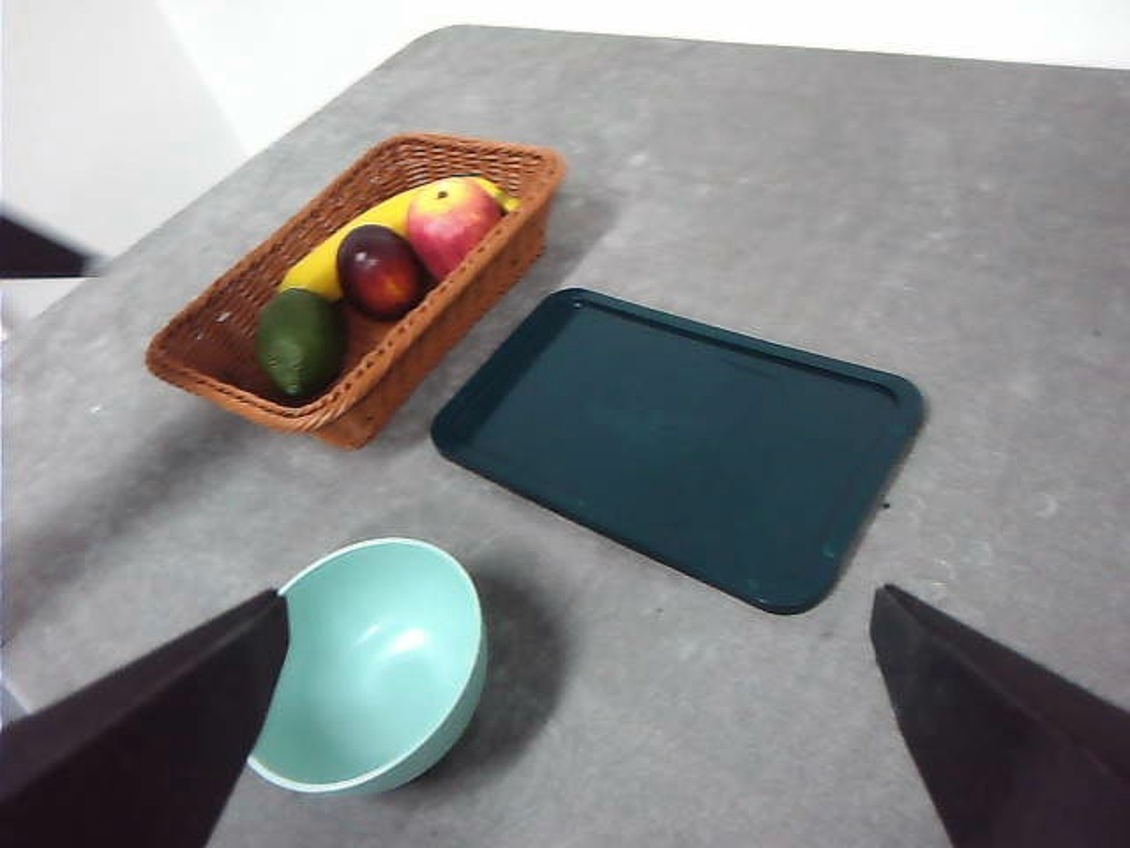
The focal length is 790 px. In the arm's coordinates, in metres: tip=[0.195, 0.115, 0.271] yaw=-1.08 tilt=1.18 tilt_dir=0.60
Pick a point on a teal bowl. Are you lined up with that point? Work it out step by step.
Teal bowl: pixel (378, 689)
Spot straight below the gripper: below the picture
Gap right in the picture: about -0.168 m
Gap up in the picture: about 0.125 m
Picture right, in the arm's axes = (cos(yaw), sin(yaw)) = (cos(-1.08), sin(-1.08)) = (0.471, -0.882)
Picture up, in the arm's axes = (-sin(yaw), cos(yaw)) = (0.882, 0.471)
Move = gap right * picture right + gap up * picture up = -0.168 * (0.471, -0.882) + 0.125 * (0.882, 0.471) = (0.031, 0.207) m
Target = tip + move = (0.195, 0.115) + (0.031, 0.207) = (0.226, 0.322) m
Length of the move = sqrt(0.031^2 + 0.207^2) = 0.209 m
Lined up (within 0.02 m)? 0.209 >= 0.02, so no
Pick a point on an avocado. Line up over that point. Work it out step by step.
Avocado: pixel (301, 336)
Spot straight below the gripper: below the picture
Gap right in the picture: about -0.231 m
Gap up in the picture: about 0.341 m
Picture right, in the arm's axes = (cos(yaw), sin(yaw)) = (cos(-1.08), sin(-1.08)) = (0.471, -0.882)
Picture up, in the arm's axes = (-sin(yaw), cos(yaw)) = (0.882, 0.471)
Move = gap right * picture right + gap up * picture up = -0.231 * (0.471, -0.882) + 0.341 * (0.882, 0.471) = (0.192, 0.364) m
Target = tip + move = (0.195, 0.115) + (0.192, 0.364) = (0.387, 0.479) m
Length of the move = sqrt(0.192^2 + 0.364^2) = 0.412 m
Lined up to begin with (within 0.02 m)? 0.412 >= 0.02, so no
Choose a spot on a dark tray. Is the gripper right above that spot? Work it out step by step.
Dark tray: pixel (731, 454)
Spot straight below the gripper: below the picture
Gap right in the picture: about 0.026 m
Gap up in the picture: about 0.239 m
Picture right, in the arm's axes = (cos(yaw), sin(yaw)) = (cos(-1.08), sin(-1.08)) = (0.471, -0.882)
Picture up, in the arm's axes = (-sin(yaw), cos(yaw)) = (0.882, 0.471)
Move = gap right * picture right + gap up * picture up = 0.026 * (0.471, -0.882) + 0.239 * (0.882, 0.471) = (0.223, 0.090) m
Target = tip + move = (0.195, 0.115) + (0.223, 0.090) = (0.418, 0.205) m
Length of the move = sqrt(0.223^2 + 0.090^2) = 0.240 m
Lined up (within 0.02 m)? 0.240 >= 0.02, so no
